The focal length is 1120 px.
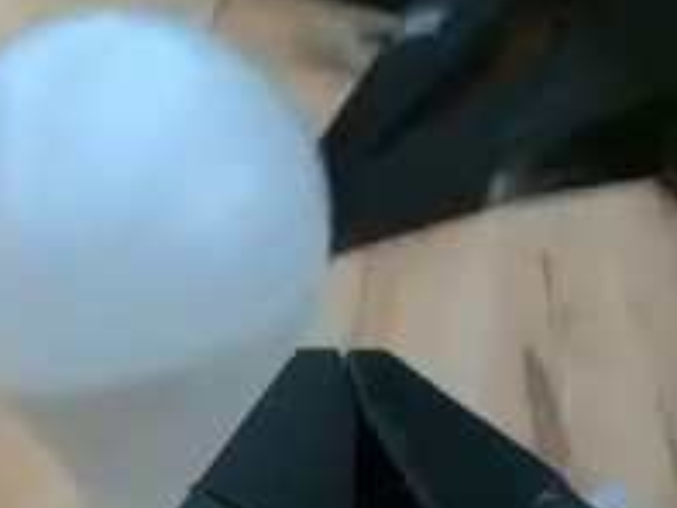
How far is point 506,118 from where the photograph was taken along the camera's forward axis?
17.8 cm

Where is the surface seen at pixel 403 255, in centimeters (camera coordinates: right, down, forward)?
(2.2, 0.0, 39.1)

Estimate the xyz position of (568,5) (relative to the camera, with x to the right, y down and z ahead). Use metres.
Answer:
(0.039, -0.042, 0.191)

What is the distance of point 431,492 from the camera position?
0.246 ft

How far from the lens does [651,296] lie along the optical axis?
1.322 feet

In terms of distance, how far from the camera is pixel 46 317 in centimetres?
13.3

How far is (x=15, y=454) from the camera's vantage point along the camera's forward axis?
11.07 inches

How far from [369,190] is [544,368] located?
194 millimetres

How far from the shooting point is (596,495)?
1.044 ft

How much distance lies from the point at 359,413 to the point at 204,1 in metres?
0.45

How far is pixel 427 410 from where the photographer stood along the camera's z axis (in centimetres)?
9.0

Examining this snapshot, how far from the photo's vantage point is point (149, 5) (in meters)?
0.50

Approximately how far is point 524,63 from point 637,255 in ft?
0.85

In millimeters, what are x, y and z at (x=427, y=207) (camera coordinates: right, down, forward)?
(14, -8, 184)

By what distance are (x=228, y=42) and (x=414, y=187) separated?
325 millimetres

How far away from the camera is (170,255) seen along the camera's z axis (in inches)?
5.34
